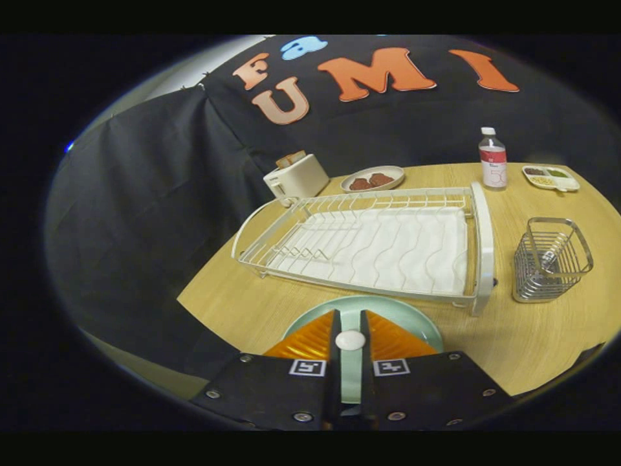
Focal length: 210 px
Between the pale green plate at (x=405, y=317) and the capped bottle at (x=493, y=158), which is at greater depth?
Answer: The capped bottle is the farther one.
